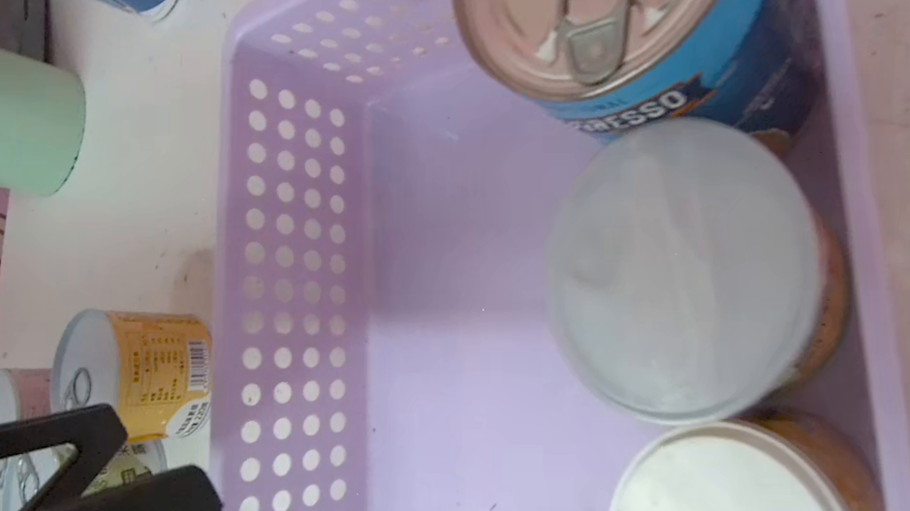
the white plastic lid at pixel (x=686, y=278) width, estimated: 8 centimetres
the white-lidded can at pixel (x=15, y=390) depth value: 43 centimetres
